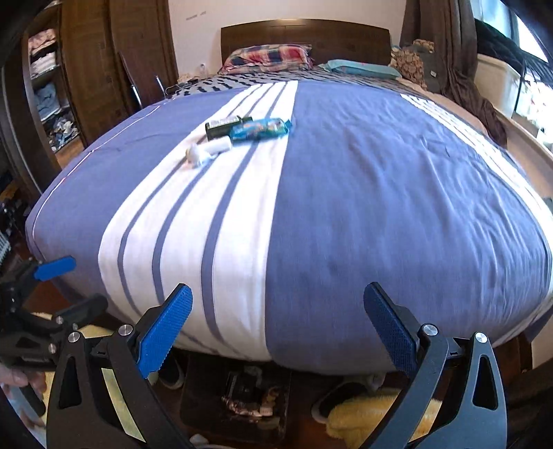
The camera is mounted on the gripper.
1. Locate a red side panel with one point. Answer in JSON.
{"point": null}
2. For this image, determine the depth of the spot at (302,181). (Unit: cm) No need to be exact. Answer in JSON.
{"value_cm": 21}
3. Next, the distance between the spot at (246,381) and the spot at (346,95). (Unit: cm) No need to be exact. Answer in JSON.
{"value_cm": 88}
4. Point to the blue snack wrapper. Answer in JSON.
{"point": [260, 129]}
